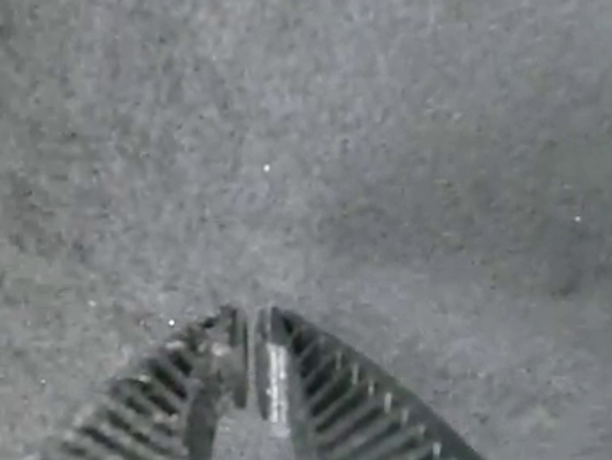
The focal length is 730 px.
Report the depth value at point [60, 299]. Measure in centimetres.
14.5
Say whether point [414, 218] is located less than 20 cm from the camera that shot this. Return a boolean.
True
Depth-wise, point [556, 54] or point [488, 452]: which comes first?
point [556, 54]
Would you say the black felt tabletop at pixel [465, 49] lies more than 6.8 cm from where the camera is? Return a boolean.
True
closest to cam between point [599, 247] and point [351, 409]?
point [351, 409]
